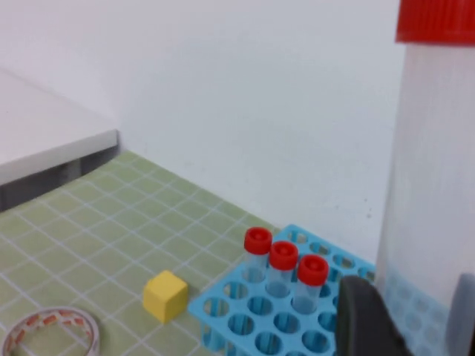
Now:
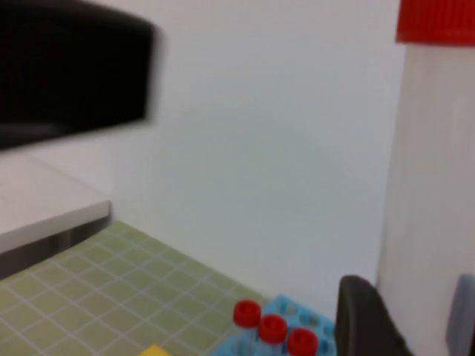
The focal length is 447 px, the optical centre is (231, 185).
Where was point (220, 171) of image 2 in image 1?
[231, 98]
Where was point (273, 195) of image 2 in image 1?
[286, 122]
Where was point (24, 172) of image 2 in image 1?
[30, 100]
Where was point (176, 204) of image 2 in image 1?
[185, 133]
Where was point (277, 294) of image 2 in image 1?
[287, 224]
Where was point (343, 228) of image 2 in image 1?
[359, 156]
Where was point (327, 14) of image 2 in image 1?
out of view
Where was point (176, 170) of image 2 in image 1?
[185, 97]
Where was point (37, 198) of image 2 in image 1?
[44, 127]
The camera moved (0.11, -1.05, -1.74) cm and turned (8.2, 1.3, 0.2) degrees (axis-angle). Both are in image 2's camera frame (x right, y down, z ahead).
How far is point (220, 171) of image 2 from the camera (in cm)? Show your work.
Match in image 1: (231, 98)
Lens distortion: small
With the camera's turn undone = (231, 98) rotated by (-8.2, -1.3, -0.2) degrees = (221, 163)
Disparity in y = 163 − 171 = -8 px, too small to triangulate
Depth by eye ≈ 62.3 cm
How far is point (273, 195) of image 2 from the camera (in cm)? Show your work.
Match in image 1: (286, 122)
Lens distortion: small
With the camera's turn undone = (286, 122) rotated by (-8.2, -1.3, -0.2) degrees = (275, 186)
Disparity in y = 186 − 195 = -9 px, too small to triangulate
Depth by eye ≈ 58.0 cm
